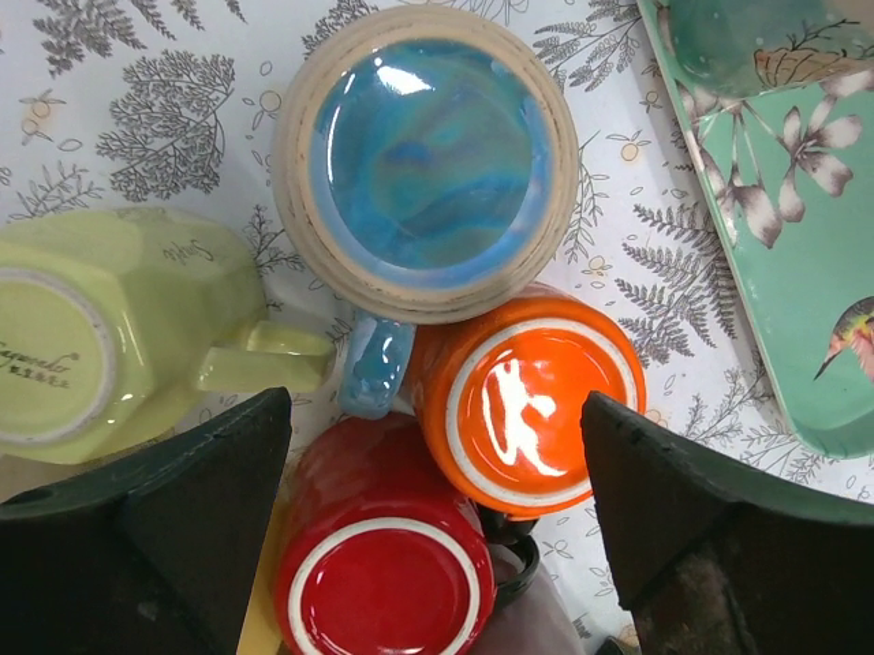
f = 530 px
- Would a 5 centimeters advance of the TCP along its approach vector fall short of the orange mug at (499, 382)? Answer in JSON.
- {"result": false}
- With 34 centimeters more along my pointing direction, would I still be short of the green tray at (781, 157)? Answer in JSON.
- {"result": false}
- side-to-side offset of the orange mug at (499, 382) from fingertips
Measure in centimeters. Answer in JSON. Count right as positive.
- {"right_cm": 2.2}
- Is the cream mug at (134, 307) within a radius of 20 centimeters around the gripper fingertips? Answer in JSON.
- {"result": true}
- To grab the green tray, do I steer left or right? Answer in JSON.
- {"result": "right"}
